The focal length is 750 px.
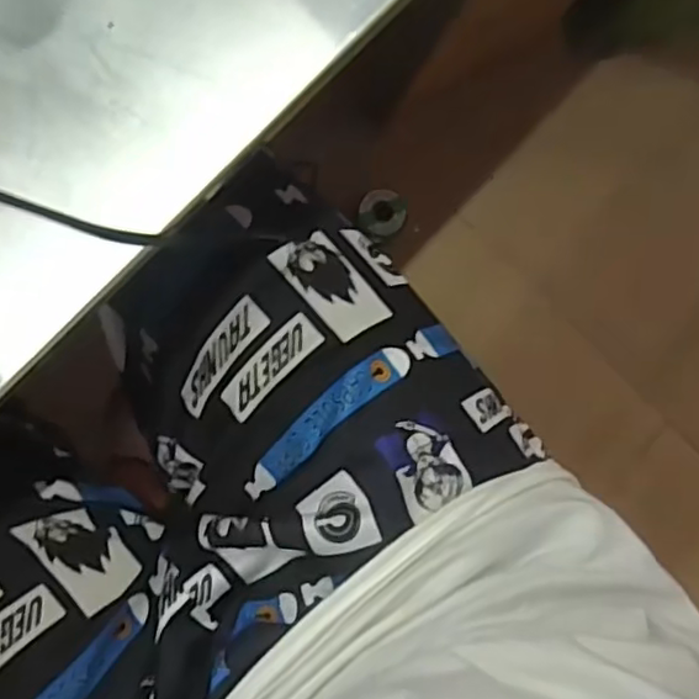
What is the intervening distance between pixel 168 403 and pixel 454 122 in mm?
734

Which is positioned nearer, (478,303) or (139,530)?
(139,530)

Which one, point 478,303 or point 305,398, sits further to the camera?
point 478,303

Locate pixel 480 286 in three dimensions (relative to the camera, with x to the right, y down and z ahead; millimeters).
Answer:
(196, -96, 1148)

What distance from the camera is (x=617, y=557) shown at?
0.417m

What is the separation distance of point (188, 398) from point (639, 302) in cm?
94.5

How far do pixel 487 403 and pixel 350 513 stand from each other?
0.366 feet

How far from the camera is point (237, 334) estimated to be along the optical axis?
1.347ft

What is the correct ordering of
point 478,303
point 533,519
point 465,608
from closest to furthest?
point 465,608 < point 533,519 < point 478,303

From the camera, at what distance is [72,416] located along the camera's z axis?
28.00 inches

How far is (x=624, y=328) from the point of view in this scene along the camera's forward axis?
1194mm

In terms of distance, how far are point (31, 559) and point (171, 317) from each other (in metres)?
0.150

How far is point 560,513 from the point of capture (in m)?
0.415

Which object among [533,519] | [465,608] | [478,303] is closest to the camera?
[465,608]

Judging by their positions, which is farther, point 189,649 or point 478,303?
point 478,303

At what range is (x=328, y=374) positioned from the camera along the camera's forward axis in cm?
40.5

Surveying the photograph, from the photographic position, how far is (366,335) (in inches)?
16.37

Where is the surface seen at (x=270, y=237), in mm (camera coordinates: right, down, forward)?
(-46, -64, 423)

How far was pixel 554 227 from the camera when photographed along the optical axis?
3.787ft

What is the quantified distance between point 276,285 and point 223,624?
0.190 metres

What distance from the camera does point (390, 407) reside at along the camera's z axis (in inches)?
15.83

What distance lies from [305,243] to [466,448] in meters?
0.147

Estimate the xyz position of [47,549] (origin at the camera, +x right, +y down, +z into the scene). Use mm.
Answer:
(-160, 106, 385)
